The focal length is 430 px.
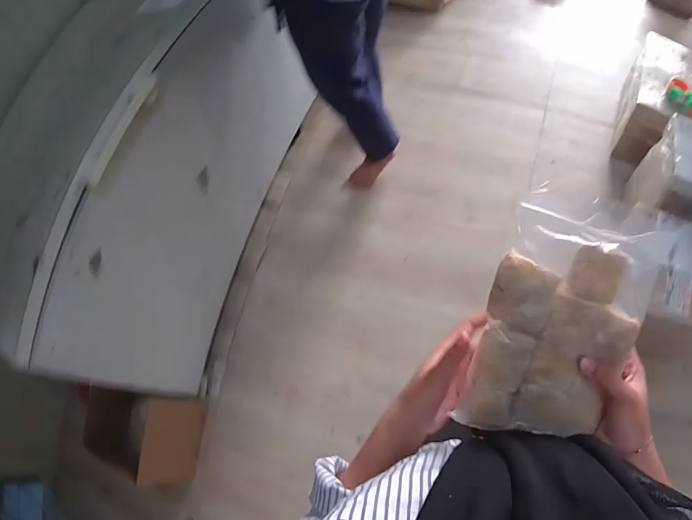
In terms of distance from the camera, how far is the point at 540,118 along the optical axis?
1564mm

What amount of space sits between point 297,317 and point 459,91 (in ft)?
3.56

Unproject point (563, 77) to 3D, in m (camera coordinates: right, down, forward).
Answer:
(0.926, -0.867, 1.644)

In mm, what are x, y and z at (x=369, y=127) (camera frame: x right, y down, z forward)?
(64, -469, 1483)

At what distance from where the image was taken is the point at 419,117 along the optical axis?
1656 mm

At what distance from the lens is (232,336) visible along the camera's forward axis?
5.224 ft

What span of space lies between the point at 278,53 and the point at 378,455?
3.795 feet

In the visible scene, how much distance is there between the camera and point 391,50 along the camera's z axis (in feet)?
6.24

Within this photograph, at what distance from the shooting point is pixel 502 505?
203 millimetres

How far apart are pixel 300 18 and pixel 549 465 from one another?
49.07 inches

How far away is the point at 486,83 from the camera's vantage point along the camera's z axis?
1623 millimetres

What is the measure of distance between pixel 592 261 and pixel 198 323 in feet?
4.77

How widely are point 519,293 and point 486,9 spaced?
6.616 feet

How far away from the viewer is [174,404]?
152.0cm

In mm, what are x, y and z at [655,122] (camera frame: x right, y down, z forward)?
(1020, -516, 1141)

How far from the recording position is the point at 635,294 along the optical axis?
300 millimetres

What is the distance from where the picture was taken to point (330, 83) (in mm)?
1336
